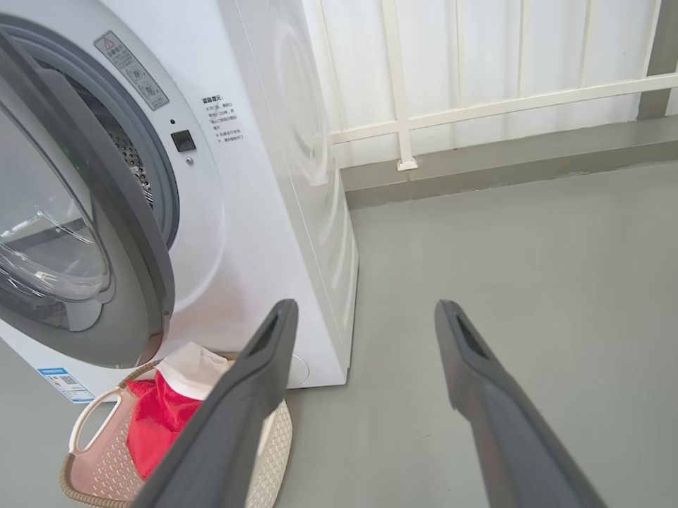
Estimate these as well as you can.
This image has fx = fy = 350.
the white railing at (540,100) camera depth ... 45.7 in.
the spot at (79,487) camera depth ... 19.0 in.
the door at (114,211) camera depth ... 11.9 in.
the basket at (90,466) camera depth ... 20.2 in.
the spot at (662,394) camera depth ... 19.2 in.
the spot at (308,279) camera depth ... 19.8 in.
